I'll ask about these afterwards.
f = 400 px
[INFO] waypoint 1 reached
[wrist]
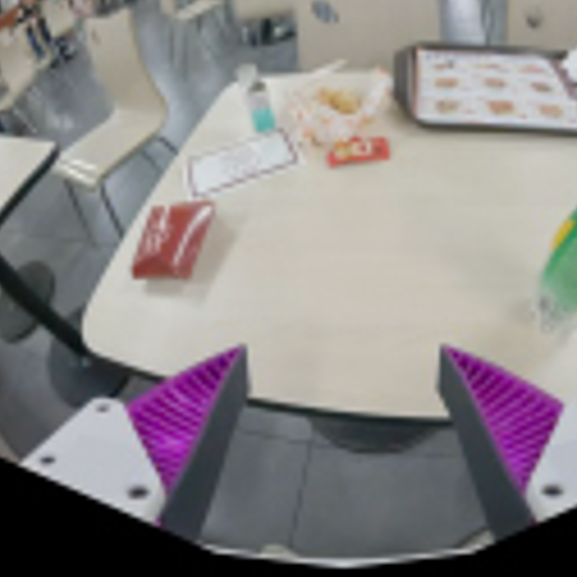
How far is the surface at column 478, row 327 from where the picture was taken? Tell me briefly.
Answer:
0.340 meters or so.
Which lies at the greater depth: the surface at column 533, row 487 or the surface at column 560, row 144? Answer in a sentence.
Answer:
The surface at column 560, row 144 is more distant.
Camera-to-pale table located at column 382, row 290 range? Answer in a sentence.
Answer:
I'd say 0.388 meters.
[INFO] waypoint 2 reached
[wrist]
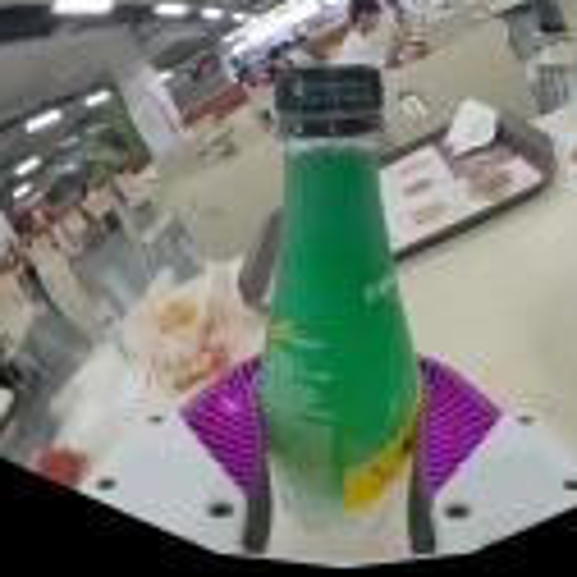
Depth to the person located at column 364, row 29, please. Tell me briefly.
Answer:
Around 2.093 meters.
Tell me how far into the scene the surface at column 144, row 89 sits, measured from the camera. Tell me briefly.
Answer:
Depth: 6.181 meters.
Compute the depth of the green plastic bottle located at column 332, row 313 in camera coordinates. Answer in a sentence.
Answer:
The depth is 0.090 meters.
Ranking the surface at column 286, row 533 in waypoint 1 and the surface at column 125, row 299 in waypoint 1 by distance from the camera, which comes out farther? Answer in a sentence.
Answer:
I'd go with the surface at column 286, row 533 in waypoint 1.
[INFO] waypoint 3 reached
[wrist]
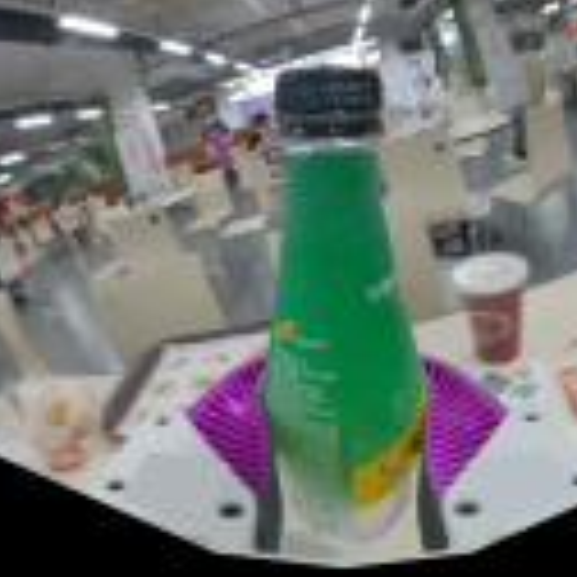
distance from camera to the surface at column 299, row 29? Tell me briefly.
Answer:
6.419 meters or so.
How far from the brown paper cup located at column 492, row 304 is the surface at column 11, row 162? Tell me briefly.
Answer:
Somewhere around 8.898 meters.
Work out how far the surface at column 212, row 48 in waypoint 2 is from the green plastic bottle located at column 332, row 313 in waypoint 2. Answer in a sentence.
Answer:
The distance is about 7.982 meters.
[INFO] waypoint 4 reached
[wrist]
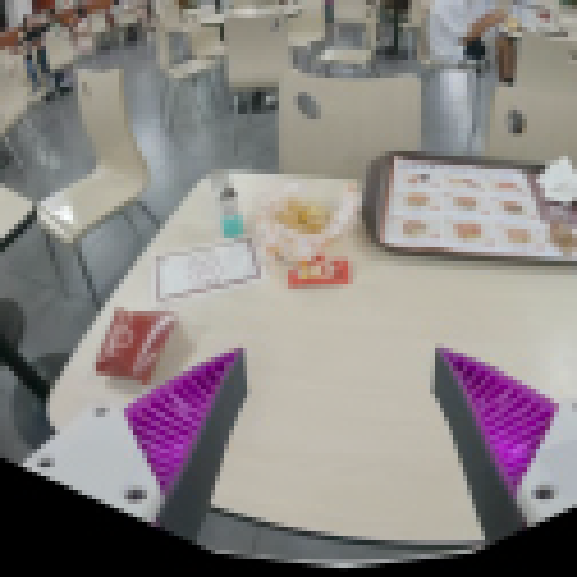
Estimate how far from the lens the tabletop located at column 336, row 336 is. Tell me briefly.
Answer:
Depth: 0.484 meters.
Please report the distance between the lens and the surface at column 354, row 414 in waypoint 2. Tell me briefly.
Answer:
Depth: 0.094 meters.
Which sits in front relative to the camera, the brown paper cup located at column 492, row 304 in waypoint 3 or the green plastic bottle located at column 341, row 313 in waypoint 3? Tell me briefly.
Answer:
the green plastic bottle
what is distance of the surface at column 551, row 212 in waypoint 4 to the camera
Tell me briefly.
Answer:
About 0.575 meters from the camera.
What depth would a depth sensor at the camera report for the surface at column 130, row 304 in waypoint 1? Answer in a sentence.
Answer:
I'd say 0.447 meters.
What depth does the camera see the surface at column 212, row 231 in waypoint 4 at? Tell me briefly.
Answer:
About 0.647 meters.
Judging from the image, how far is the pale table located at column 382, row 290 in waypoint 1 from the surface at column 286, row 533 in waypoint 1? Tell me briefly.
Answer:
Just about 0.840 meters.
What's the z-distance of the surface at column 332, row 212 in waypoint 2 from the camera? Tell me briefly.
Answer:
Maybe 0.084 meters.
